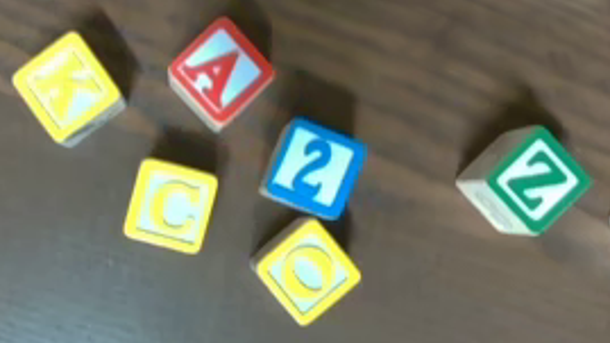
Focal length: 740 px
Operator: Does point 397,178 sit beyond the 60 centimetres mark from the camera? (Y/N)
Robot: N
Operator: Can you tell me which is farther away, point 450,214 or point 205,94? Answer in a sentence.
Robot: I'd go with point 450,214.
Operator: What depth does the camera see point 246,219 at in cm? Answer in a sentence.
Robot: I'd estimate 30 centimetres.
